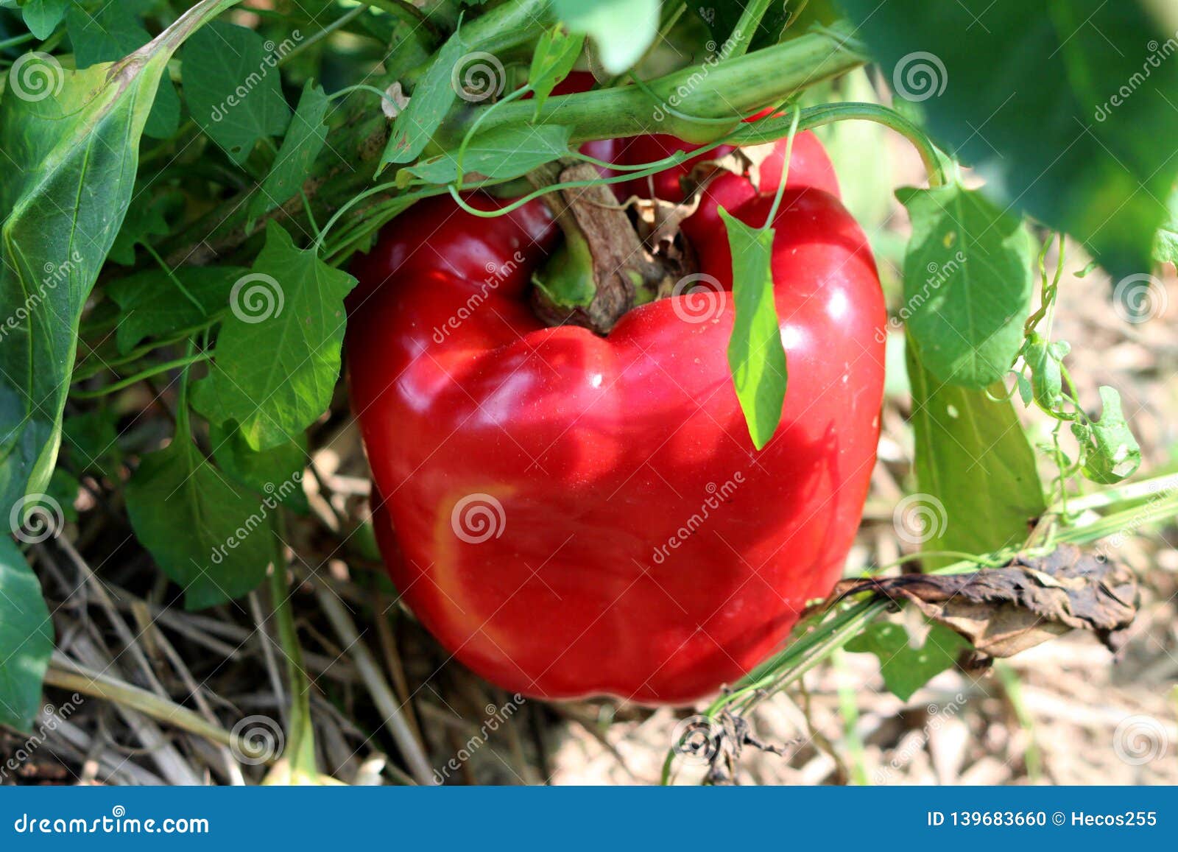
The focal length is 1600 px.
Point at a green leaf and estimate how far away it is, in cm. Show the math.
Position in the image: (755, 330)
Endpoints: (739, 219), (763, 445)
Span in the image = sqrt((763 - 739)^2 + (445 - 219)^2) = 227 px
Actual span: about 3.2 cm
Distance = focal length * actual span / span in the image = 1600 * 3.2 / 227 = 22.6 cm
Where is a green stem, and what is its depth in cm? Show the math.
Position in the image: (696, 100)
Endpoints: (435, 143), (863, 58)
Span in the image = sqrt((863 - 435)^2 + (143 - 58)^2) = 436 px
Actual span: about 6.5 cm
Distance = focal length * actual span / span in the image = 1600 * 6.5 / 436 = 23.9 cm
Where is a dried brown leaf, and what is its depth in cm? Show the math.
Position in the image: (1022, 599)
Endpoints: (836, 594), (1137, 599)
Span in the image = sqrt((1137 - 836)^2 + (599 - 594)^2) = 301 px
Actual span: about 5.2 cm
Distance = focal length * actual span / span in the image = 1600 * 5.2 / 301 = 27.6 cm
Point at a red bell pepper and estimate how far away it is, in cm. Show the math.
Position in the image: (612, 449)
Endpoints: (367, 445), (871, 459)
Span in the image = sqrt((871 - 367)^2 + (459 - 445)^2) = 504 px
Actual span: about 8.7 cm
Distance = focal length * actual span / span in the image = 1600 * 8.7 / 504 = 27.6 cm
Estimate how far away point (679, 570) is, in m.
0.277
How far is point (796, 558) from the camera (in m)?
0.281
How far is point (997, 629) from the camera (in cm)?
27.6
